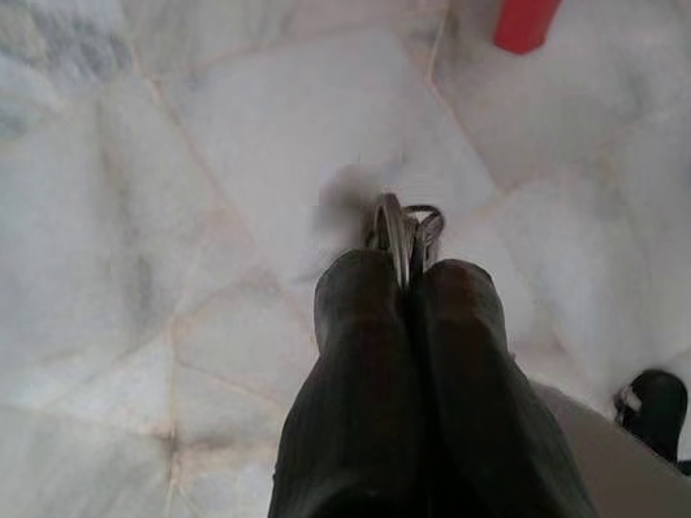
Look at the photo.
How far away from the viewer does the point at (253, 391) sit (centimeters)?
I'd say 67 cm.

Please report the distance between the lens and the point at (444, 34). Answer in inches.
It's 27 in away.

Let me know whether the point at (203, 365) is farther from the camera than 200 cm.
no

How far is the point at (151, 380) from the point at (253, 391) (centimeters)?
Somewhere around 13 cm.

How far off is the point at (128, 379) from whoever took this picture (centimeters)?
I'd estimate 69 cm.

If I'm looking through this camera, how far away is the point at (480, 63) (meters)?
0.67 m, roughly.

